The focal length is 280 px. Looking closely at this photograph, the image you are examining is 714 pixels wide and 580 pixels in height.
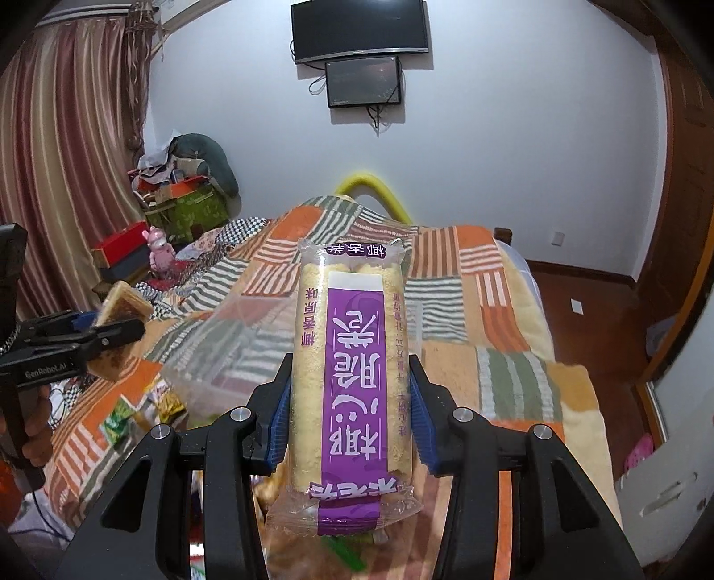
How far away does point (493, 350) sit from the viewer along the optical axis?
0.310 meters

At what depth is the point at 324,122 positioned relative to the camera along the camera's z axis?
1.349 metres

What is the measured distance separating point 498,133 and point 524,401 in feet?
4.925

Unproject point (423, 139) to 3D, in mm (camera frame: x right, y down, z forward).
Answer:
(409, -860, 1292)

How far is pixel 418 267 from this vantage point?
2.087 ft

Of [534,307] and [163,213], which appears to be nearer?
[534,307]

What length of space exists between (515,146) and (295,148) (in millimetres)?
1290

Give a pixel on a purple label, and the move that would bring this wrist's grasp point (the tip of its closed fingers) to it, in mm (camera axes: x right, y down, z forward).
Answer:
[353, 357], offset (1, -14, -29)

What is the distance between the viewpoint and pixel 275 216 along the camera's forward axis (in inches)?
69.74

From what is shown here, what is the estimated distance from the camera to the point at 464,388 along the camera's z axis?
10.32 inches

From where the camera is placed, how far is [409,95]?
1.159 metres

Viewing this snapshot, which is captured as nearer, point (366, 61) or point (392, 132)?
point (366, 61)

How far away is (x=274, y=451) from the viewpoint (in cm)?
6.9

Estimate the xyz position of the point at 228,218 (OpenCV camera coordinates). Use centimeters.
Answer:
(-88.0, -57.3, 182.4)

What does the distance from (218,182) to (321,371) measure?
1.870 m

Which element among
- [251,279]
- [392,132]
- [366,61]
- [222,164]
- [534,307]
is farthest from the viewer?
[222,164]

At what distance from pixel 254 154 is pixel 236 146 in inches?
6.16

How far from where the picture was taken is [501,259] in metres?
0.561
